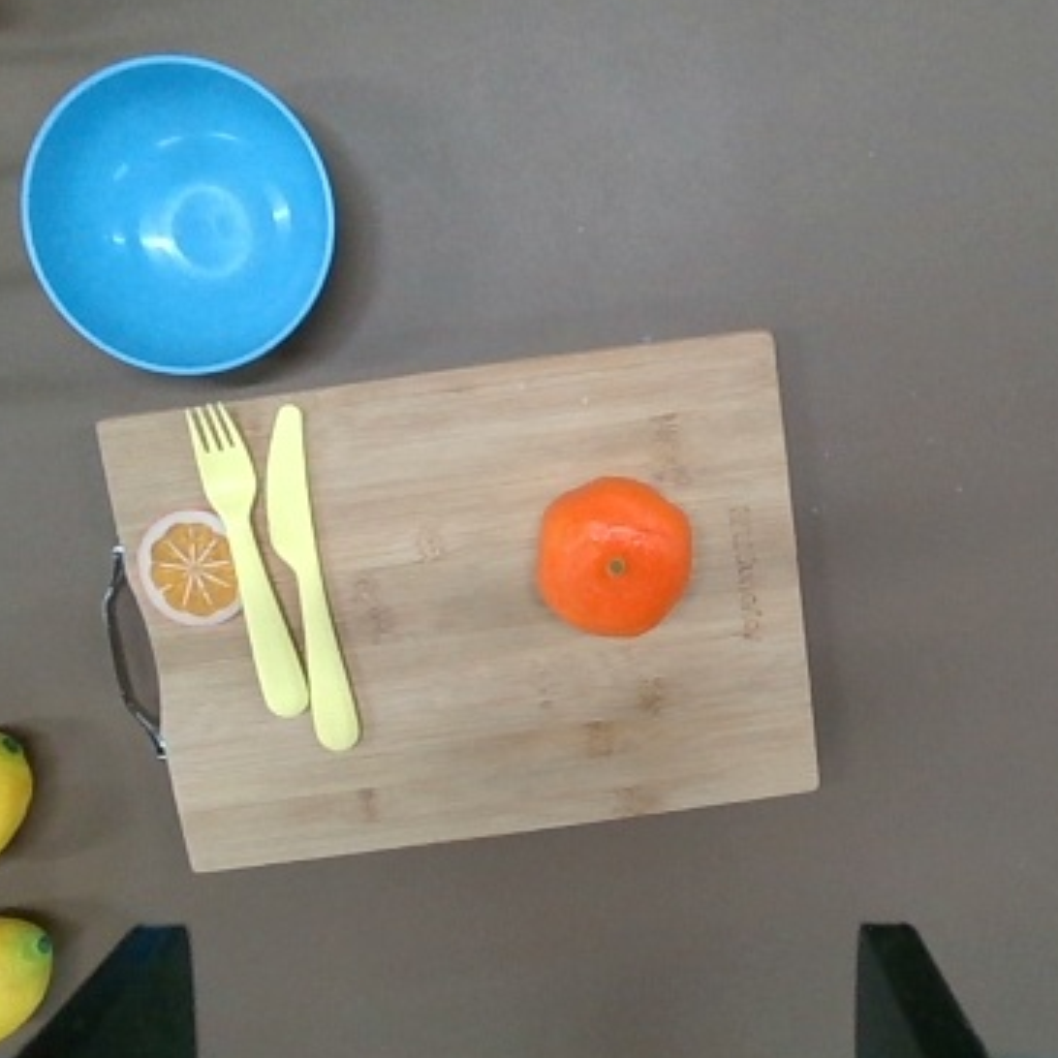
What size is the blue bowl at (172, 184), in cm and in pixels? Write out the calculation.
Real span ≈ 13.6 cm
Endpoints: (177, 56), (177, 373)
Span in the image = 373 - 56 = 317 px
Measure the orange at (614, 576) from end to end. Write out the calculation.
Real span ≈ 7.2 cm
Endpoints: (614, 478), (614, 635)
Span in the image = 635 - 478 = 157 px
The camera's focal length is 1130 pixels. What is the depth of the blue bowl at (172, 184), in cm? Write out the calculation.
Distance = focal length · real span / span in the image = 1130 · 13.6 / 317 = 48.5 cm
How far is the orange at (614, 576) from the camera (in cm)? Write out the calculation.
Distance = focal length · real span / span in the image = 1130 · 7.2 / 157 = 51.8 cm
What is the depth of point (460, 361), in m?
0.554
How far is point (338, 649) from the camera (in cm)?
55.8
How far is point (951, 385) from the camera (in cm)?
56.3
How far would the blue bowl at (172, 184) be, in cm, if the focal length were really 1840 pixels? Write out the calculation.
Distance = focal length · real span / span in the image = 1840 · 13.6 / 317 = 78.9 cm
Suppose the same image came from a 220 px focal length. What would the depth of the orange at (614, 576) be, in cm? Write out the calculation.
Distance = focal length · real span / span in the image = 220 · 7.2 / 157 = 10.1 cm
